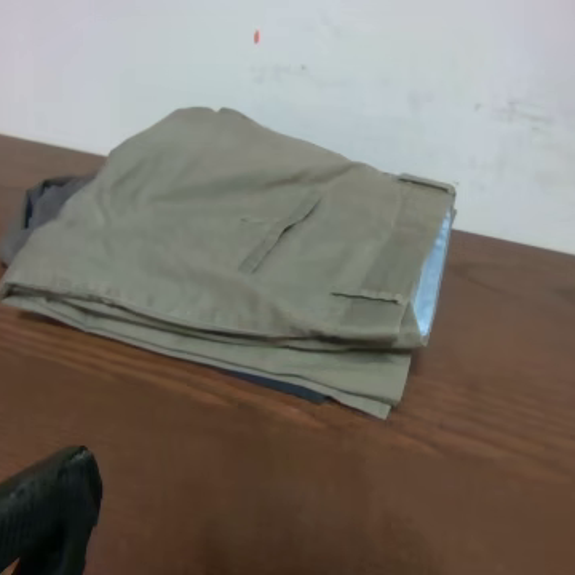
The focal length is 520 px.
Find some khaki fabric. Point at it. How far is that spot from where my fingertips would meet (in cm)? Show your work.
Where the fingertips would meet: at (338, 472), depth ≈ 9.5 cm
Khaki fabric: at (232, 254), depth ≈ 36.3 cm
Forward = object depth - fingertip depth = 36.3 - 9.5 = 26.8 cm
Right of the fingertips ≈ -7.7 cm
Down from the fingertips ≈ -5.7 cm
Straight-line distance = √(forward² + right² + down²) = √(26.8² + (-7.7)² + (-5.7)²) = 28.5 cm
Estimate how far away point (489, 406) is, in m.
0.360
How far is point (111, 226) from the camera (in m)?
0.374
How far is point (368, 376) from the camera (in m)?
0.328
